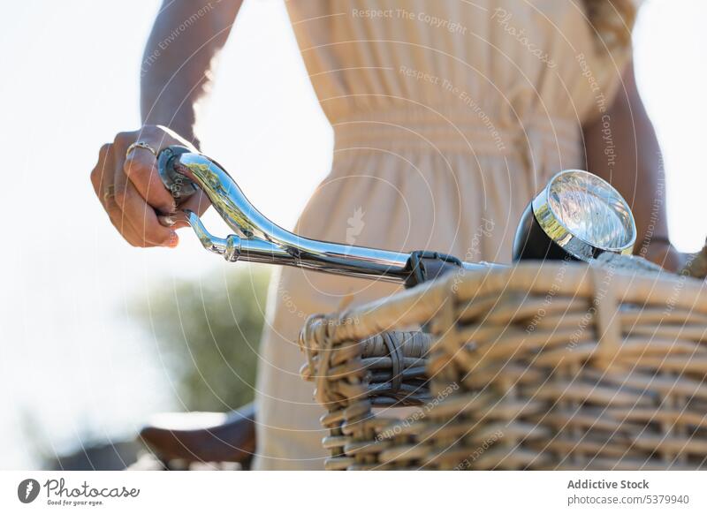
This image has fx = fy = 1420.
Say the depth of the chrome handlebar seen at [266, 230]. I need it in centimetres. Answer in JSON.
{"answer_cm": 95.6}
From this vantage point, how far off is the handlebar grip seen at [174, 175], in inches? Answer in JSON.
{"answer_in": 39.9}
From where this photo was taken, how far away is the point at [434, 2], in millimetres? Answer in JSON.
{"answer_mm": 1305}
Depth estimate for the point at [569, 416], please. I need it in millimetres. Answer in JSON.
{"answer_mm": 769}
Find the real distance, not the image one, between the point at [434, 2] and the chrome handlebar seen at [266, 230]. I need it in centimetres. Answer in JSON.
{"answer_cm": 43.1}
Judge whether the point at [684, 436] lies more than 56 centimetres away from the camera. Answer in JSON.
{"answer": true}
